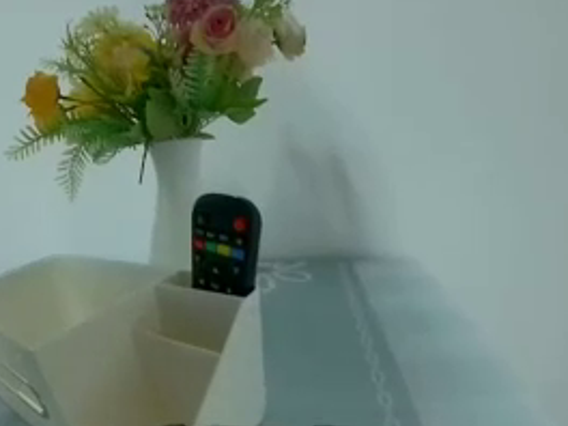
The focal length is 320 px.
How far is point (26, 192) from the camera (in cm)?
57.4
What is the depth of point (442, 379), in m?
0.237
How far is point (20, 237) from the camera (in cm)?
61.3
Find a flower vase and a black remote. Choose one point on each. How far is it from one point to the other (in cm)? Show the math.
Flower vase: at (168, 78), depth ≈ 25.4 cm
Black remote: at (226, 242), depth ≈ 18.5 cm
Difference across the image ≈ 15.8 cm
Depth difference = 25.4 - 18.5 = 6.9 cm
Distance = √(difference across the image² + depth difference²) = √(15.8² + 6.9²) = 17.2 cm
